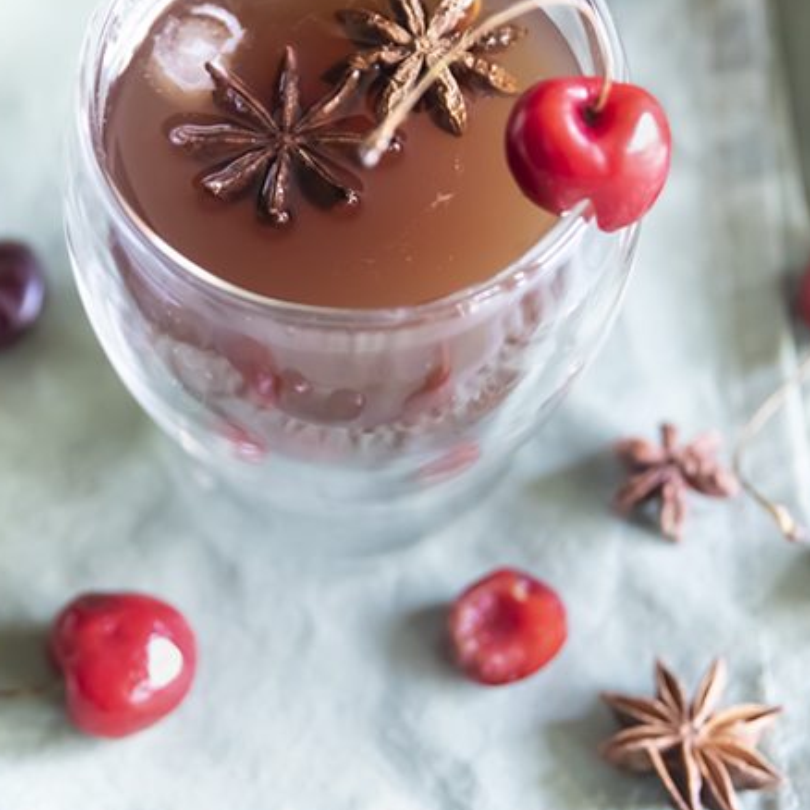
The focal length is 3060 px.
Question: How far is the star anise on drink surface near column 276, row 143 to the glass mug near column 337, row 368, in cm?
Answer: Around 3.4 cm

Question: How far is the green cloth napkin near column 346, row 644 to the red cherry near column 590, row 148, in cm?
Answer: Around 11.6 cm

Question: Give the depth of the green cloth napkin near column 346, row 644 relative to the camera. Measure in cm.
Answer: Around 50.4 cm

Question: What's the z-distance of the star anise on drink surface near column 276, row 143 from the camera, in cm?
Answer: Around 45.0 cm

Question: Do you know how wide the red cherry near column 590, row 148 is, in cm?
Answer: Around 2.3 cm

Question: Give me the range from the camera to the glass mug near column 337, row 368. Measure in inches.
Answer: Around 17.6 in

